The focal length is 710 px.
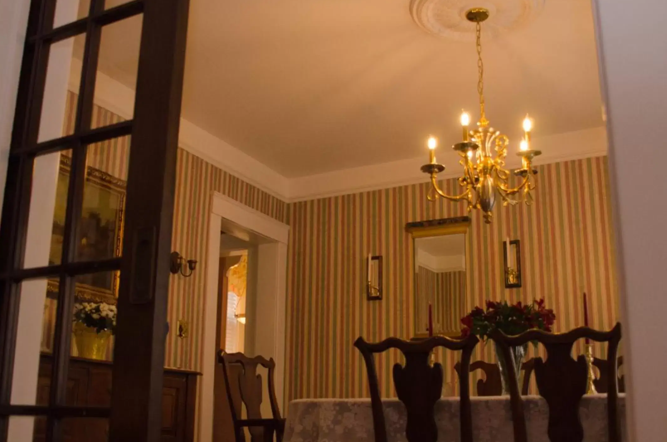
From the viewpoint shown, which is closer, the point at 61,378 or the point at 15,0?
the point at 61,378

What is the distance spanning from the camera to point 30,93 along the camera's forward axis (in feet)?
7.04

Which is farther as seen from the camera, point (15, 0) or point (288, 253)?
point (288, 253)

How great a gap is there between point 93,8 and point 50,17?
0.29 m

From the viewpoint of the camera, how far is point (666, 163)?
1236 mm

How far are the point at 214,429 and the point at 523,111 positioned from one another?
159 inches

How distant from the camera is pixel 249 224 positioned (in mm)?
5963

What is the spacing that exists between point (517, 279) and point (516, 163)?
0.96 meters

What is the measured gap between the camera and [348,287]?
20.2 feet

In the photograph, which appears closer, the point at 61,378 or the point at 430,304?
the point at 61,378

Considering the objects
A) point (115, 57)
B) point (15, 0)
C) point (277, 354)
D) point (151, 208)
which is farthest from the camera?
point (277, 354)

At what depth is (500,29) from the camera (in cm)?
413

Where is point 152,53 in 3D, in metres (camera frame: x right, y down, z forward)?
(-0.47, -0.43, 1.83)

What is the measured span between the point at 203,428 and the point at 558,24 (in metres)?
3.63

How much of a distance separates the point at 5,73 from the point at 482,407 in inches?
79.0

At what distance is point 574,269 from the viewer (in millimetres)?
5361

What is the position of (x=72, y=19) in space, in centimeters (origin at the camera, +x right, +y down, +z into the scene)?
(-84, -65, 230)

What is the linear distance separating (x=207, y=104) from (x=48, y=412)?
12.1ft

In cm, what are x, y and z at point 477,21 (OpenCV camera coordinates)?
(81, -113, 404)

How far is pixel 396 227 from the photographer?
6079 millimetres

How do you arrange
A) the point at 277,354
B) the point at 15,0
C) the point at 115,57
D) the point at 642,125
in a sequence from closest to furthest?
the point at 642,125
the point at 15,0
the point at 115,57
the point at 277,354

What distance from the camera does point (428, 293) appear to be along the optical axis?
19.1 ft

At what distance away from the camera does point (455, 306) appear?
569cm
